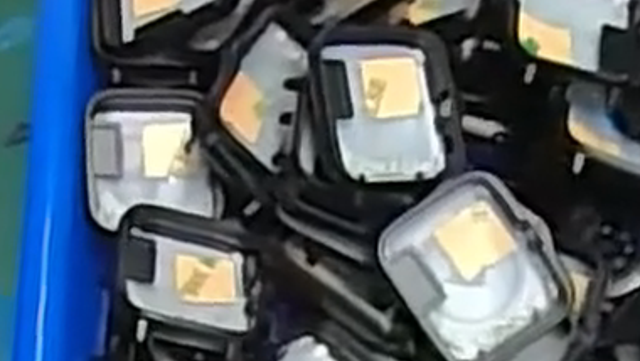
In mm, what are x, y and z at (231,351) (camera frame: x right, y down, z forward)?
(-21, 40, 300)

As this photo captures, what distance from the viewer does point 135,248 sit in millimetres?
320

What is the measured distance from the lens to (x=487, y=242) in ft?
1.07

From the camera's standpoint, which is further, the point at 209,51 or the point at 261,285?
the point at 209,51

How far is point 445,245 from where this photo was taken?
0.32 meters

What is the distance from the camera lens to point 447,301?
0.32 m

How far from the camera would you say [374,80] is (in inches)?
13.19

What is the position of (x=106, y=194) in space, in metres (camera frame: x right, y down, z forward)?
(-0.057, 0.004, 0.339)

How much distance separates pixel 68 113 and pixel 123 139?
17 millimetres

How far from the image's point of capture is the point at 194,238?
1.087 feet

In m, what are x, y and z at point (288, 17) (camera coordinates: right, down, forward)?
(-0.009, -0.044, 0.348)

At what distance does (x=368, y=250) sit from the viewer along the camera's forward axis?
0.33 metres

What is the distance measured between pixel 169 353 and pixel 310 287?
41 mm

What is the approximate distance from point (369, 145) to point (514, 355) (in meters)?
0.06

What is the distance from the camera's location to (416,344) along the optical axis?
31.8 cm

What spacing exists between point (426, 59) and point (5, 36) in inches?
5.29

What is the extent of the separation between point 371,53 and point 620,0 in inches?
2.73

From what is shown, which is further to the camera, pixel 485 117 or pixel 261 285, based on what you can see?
pixel 485 117

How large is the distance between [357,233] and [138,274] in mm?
56

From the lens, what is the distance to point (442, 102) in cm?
33.7
